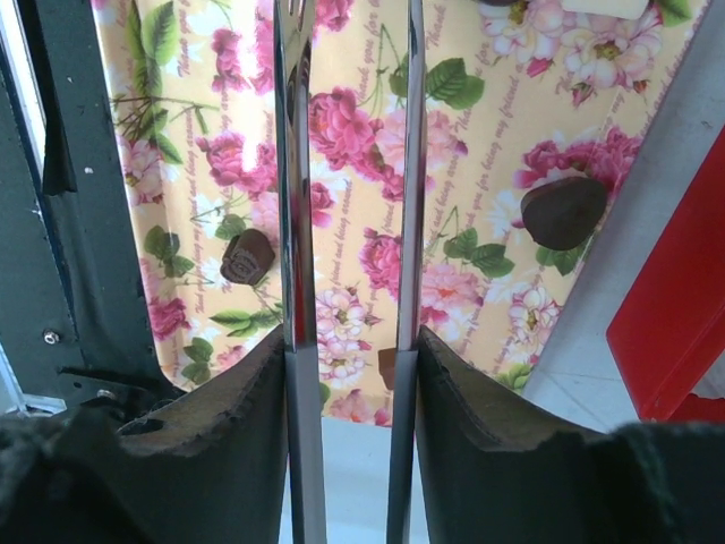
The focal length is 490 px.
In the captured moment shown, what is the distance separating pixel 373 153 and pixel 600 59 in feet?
0.311

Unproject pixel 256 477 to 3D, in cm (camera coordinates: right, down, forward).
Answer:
(-2.0, 3.9, 9.1)

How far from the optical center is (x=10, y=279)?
0.921ft

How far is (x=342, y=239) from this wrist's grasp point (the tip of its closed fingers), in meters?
0.100

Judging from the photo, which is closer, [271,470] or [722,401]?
[271,470]

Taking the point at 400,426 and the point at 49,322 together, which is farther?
the point at 49,322

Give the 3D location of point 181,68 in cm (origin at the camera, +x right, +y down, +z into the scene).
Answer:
(-7.6, -8.5, 20.2)

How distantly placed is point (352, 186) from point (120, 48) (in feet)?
0.362

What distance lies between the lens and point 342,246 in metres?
0.245

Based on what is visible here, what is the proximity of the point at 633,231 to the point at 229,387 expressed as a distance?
20.8cm

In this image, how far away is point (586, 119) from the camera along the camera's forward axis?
0.199 metres

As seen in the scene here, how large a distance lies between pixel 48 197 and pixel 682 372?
31.0cm

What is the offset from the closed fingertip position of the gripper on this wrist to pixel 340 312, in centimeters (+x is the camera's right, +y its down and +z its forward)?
(-0.9, 0.4, 12.2)

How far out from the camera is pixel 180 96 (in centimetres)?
21.0

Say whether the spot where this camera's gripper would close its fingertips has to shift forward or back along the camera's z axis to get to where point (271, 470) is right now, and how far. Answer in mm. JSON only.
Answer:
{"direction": "back", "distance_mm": 43}

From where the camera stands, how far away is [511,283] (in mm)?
251

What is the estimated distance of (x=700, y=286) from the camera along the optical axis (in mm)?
197

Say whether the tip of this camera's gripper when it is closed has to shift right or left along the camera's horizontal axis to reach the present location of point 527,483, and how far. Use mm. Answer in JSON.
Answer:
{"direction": "right", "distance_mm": 20}

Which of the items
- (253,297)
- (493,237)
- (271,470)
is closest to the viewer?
(271,470)

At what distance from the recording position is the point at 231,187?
23.3cm

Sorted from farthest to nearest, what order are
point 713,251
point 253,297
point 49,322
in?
point 49,322, point 253,297, point 713,251

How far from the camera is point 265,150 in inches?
8.62

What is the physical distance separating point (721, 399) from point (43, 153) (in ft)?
1.184

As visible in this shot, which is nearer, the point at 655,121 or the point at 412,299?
the point at 412,299

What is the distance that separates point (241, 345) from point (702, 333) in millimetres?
234

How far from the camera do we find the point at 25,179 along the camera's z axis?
24.0 cm

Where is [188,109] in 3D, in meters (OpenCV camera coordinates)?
(-0.077, -0.072, 0.213)
